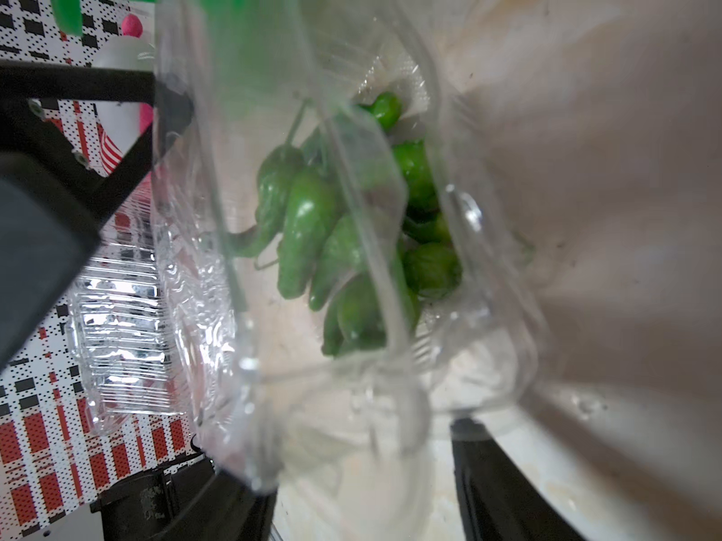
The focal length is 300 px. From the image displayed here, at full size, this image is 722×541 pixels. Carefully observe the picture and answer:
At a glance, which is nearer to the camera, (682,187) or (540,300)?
(682,187)

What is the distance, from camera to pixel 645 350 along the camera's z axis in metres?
0.08

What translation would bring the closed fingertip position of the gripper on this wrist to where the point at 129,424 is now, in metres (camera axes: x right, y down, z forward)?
(-0.490, 0.253, 0.547)

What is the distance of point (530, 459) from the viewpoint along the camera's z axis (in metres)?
0.10

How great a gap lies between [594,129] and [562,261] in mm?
32

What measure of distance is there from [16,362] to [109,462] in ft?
0.83

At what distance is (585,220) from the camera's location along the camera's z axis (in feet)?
0.26

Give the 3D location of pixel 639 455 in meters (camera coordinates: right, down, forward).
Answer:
(0.073, 0.045, 0.081)

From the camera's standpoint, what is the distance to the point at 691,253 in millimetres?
66

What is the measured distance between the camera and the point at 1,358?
0.06 metres

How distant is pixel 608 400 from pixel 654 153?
0.06 m

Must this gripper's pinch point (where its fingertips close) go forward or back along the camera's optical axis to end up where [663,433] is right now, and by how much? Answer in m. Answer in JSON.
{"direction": "back", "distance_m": 0.020}

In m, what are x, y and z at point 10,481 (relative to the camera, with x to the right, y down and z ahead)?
(-0.604, 0.339, 0.528)

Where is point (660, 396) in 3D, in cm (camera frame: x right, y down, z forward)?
(7.4, 2.9, 7.5)

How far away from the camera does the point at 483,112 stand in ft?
0.31

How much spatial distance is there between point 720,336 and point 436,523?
5.07 inches

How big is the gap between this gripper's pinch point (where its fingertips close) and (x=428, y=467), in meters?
0.06

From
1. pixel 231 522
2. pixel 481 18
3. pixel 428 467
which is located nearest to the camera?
pixel 231 522

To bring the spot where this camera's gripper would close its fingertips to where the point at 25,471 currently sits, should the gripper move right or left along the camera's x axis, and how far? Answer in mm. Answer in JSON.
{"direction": "left", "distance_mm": 593}

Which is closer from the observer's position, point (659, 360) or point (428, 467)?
point (659, 360)

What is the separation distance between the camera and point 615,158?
73mm

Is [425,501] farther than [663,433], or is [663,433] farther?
[425,501]

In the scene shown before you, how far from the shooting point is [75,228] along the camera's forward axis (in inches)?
2.03

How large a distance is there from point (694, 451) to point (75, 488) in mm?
889

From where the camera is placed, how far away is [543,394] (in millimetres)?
96

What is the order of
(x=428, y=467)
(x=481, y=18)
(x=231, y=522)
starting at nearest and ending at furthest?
(x=231, y=522) < (x=481, y=18) < (x=428, y=467)

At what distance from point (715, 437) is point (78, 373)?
0.81 meters
